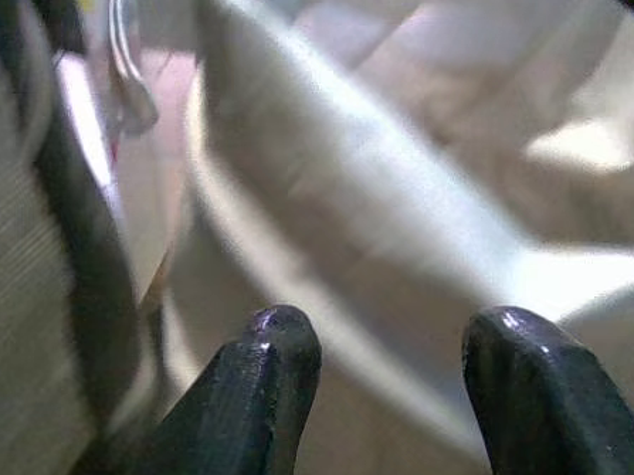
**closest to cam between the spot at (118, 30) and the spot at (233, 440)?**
spot at (233, 440)

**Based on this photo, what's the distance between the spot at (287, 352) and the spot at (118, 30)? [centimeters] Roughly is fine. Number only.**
54

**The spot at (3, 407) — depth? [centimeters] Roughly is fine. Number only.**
15

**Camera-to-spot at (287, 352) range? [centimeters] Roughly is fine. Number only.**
8

